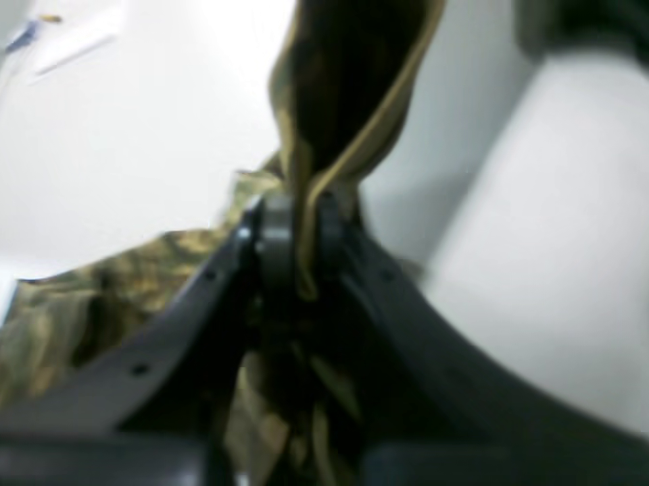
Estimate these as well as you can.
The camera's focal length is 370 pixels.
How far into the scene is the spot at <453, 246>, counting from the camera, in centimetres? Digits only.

23.8

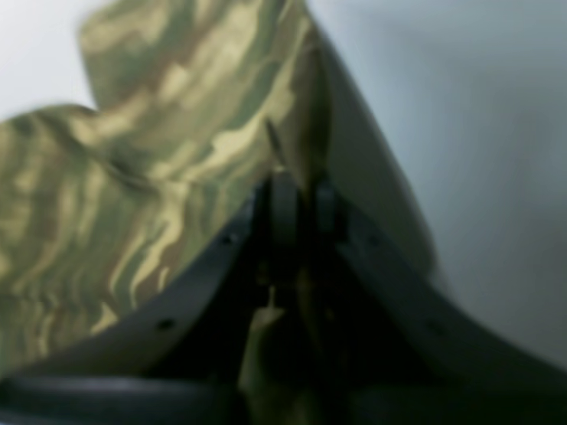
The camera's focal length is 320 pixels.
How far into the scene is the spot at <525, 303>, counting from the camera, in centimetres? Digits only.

11.8

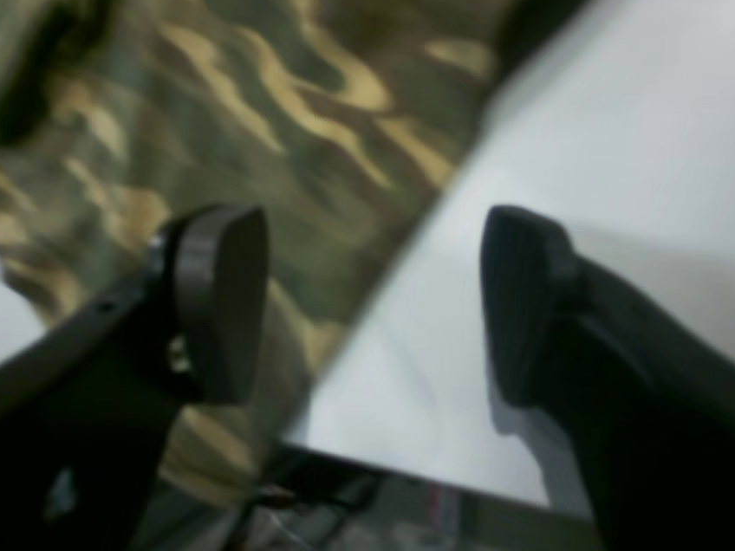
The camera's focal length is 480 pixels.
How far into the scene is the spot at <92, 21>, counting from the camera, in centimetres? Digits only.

17.5

